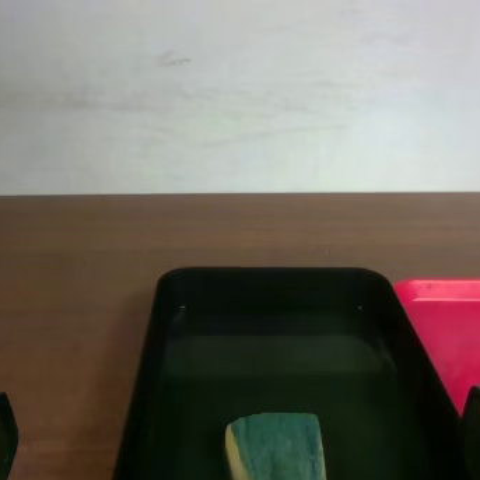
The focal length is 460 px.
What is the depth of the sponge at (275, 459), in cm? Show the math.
Physical span: about 4.5 cm
Edge pixels: (239, 464), (321, 455)
Span in the image = sqrt((321 - 239)^2 + (464 - 455)^2) = 82 px
Distance = focal length * physical span / span in the image = 460 * 4.5 / 82 = 25.2 cm
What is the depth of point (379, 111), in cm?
58.8
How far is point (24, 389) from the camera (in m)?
0.317
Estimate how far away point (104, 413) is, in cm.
30.1
